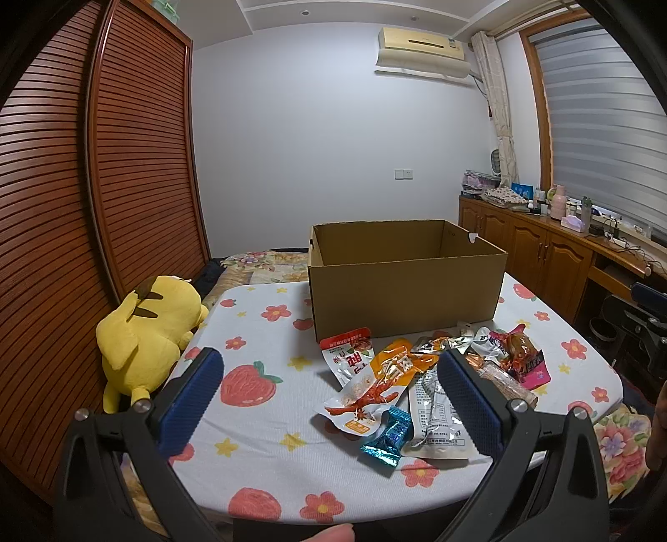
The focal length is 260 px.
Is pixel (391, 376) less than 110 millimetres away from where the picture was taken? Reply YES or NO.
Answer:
NO.
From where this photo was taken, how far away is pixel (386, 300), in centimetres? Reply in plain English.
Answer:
The distance from the camera to pixel (386, 300) is 34.2 centimetres.
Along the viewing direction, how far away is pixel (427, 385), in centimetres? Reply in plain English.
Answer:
The depth of pixel (427, 385) is 25.9 centimetres.
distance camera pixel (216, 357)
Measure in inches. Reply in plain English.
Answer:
Seen from the camera, pixel (216, 357) lies at a depth of 3.9 inches.
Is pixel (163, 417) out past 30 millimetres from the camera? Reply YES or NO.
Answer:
YES.
